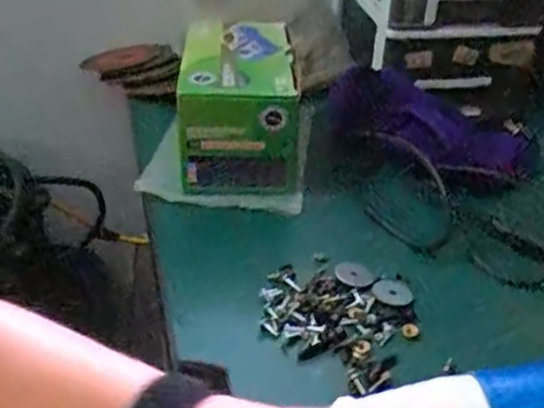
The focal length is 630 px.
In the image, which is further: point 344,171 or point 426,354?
point 344,171

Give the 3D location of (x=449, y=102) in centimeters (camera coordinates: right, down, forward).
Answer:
(18.6, -10.6, 66.2)

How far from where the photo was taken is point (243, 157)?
1.760 feet

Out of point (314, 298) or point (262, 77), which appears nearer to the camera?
point (314, 298)

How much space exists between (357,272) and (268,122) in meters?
0.142

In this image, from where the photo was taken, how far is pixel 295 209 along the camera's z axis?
55.0 centimetres

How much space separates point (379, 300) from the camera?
17.95 inches

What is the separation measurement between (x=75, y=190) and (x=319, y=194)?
337mm

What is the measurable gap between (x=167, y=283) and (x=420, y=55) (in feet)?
1.116

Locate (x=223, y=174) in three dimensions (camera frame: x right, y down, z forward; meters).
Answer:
(-0.042, -0.025, 0.541)

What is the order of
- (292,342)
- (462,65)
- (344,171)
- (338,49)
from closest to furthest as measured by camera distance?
(292,342)
(344,171)
(462,65)
(338,49)

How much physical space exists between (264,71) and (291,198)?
111 mm

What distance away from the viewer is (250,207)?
544 mm

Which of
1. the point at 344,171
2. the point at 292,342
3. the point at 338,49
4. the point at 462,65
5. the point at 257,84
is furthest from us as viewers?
the point at 338,49

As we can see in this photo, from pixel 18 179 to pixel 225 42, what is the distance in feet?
1.087

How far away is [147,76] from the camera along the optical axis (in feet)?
2.399

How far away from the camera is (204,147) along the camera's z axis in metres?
0.523

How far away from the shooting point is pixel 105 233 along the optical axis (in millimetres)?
876

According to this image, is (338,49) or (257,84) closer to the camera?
(257,84)

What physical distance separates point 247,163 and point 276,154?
0.026 metres

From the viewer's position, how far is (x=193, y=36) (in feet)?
2.003

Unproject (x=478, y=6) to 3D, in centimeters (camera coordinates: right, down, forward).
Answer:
(21.2, -20.3, 65.0)

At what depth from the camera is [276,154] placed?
0.541m
